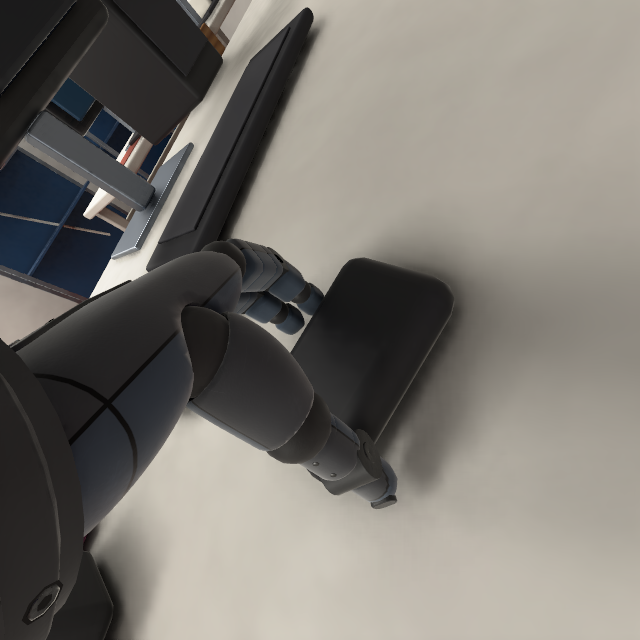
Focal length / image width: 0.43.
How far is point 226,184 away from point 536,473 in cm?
37.4

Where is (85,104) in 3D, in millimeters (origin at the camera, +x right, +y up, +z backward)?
(-1245, 1144, -1575)

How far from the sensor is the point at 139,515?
0.24 metres

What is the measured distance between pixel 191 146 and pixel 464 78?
633 mm

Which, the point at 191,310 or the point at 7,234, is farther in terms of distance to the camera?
the point at 7,234

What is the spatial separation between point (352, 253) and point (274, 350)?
5.59 inches

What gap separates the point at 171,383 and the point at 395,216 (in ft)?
0.58

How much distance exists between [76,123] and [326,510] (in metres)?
2.24

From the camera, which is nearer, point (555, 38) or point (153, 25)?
point (555, 38)

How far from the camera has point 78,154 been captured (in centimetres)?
56.6

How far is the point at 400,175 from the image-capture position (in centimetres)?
20.7

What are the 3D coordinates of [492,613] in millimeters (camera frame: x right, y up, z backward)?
(56, -95, -96)

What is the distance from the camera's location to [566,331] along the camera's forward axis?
0.373 feet

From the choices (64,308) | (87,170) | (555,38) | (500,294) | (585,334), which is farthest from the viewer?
(64,308)

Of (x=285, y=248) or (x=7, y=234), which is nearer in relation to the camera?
(x=285, y=248)

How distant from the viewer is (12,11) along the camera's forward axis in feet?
1.55

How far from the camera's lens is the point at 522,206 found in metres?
0.14

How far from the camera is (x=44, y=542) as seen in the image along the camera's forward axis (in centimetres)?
3.5

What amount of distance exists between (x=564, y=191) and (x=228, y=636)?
0.27 meters

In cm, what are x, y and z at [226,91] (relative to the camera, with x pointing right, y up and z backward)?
(-21.7, 53.1, -68.9)

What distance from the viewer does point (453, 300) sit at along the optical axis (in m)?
0.13

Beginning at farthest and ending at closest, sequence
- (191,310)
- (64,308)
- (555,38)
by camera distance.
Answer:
1. (64,308)
2. (555,38)
3. (191,310)

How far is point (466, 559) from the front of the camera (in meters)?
0.10
